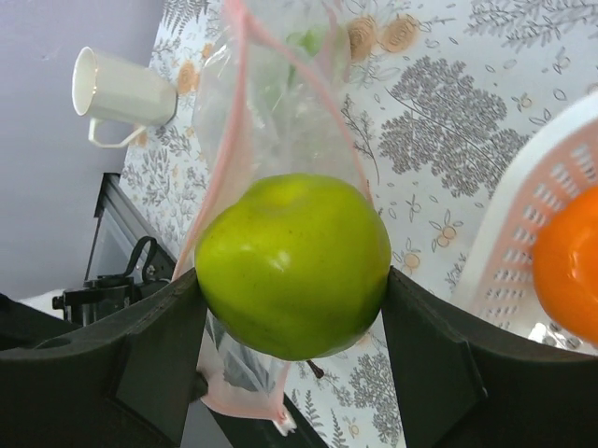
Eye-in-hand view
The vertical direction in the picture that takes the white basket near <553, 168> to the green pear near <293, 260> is down.
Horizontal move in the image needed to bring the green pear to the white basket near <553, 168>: right.
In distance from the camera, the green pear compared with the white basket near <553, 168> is closer.
